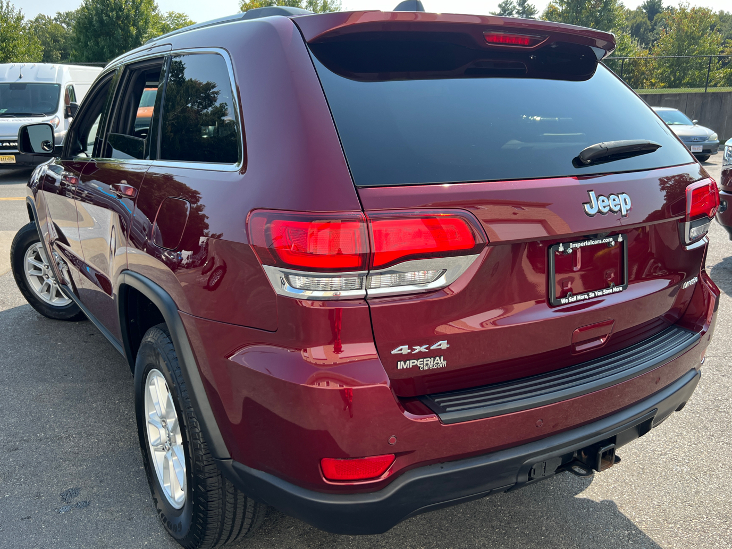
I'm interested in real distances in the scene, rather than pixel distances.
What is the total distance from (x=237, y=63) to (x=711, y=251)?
6.81 metres

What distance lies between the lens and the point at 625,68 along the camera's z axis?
25521 millimetres

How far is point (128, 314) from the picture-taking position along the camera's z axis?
2.78m

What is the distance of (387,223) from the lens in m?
1.68

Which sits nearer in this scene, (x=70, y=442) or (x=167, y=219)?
(x=167, y=219)

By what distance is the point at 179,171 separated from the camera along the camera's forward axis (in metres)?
2.27

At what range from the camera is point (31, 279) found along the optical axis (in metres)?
4.91

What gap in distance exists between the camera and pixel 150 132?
2662 millimetres

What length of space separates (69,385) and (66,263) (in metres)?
0.75

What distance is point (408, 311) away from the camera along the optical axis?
1721 millimetres

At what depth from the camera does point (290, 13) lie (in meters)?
2.16

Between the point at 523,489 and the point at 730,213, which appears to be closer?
the point at 523,489

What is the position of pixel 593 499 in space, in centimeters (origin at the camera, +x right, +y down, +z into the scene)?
(99, 98, 278)

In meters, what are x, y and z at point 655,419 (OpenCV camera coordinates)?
(1.02, 0.51, 2.25)

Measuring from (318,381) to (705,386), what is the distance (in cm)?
306

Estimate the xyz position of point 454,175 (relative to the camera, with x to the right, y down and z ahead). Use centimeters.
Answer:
(25, -28, 183)

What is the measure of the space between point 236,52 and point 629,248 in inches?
57.6

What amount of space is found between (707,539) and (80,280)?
3.34 metres

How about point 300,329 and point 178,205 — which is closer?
point 300,329

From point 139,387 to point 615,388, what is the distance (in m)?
1.80

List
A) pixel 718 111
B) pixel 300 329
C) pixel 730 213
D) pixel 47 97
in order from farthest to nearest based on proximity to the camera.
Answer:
pixel 718 111, pixel 47 97, pixel 730 213, pixel 300 329

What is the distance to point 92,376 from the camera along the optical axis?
3970mm

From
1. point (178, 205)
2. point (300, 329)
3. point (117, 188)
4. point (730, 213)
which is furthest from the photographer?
point (730, 213)
